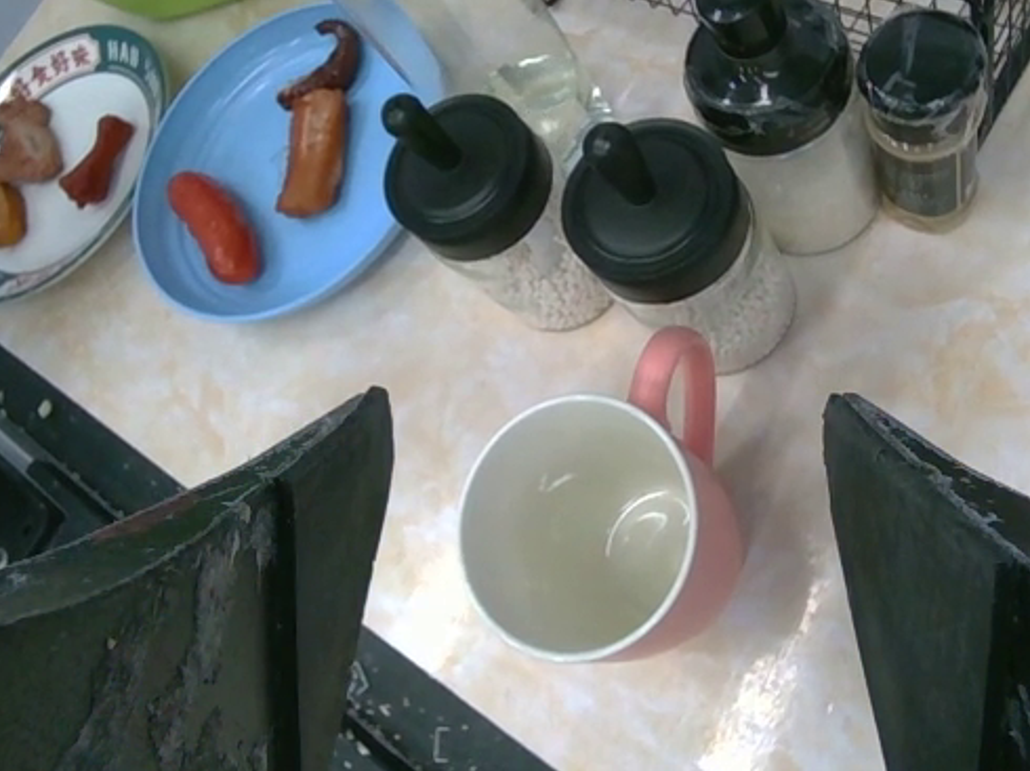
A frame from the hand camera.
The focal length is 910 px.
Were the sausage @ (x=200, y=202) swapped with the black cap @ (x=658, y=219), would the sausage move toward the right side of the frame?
Yes.

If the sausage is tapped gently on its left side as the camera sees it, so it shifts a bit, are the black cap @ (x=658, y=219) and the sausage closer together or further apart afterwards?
Closer together.

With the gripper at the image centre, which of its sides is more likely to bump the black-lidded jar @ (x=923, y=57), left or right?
Right.

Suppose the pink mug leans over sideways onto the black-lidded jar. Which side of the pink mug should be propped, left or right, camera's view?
Right.

